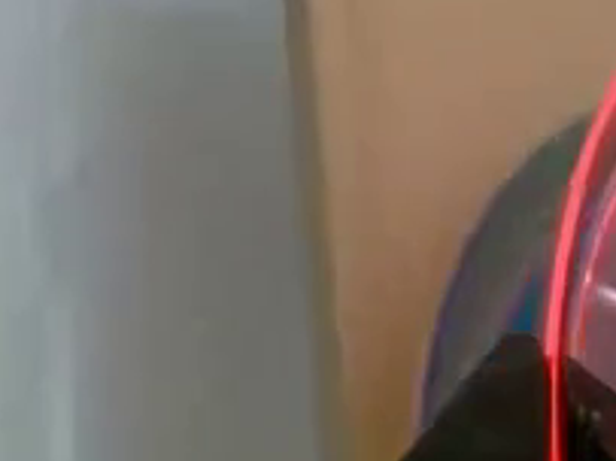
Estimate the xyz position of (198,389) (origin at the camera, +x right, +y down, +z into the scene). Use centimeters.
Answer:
(-3.1, 4.6, 29.5)

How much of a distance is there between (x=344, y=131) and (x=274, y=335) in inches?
5.99

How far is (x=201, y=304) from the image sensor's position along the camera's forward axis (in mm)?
305

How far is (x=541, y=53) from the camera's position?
0.614 feet

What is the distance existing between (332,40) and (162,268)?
147mm

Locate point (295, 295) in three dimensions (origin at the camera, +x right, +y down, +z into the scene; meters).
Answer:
(-0.003, 0.021, 0.316)

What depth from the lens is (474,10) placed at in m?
0.18

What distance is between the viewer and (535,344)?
0.10 m

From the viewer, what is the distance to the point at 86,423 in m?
0.28

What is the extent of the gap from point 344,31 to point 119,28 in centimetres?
17.2

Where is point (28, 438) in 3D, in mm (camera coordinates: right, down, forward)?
(-73, 55, 275)

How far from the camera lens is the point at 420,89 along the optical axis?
174 millimetres

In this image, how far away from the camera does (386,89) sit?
0.561 feet

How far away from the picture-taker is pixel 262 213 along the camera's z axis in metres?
0.32

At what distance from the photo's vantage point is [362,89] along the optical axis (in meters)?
0.17

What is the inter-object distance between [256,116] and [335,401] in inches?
7.64
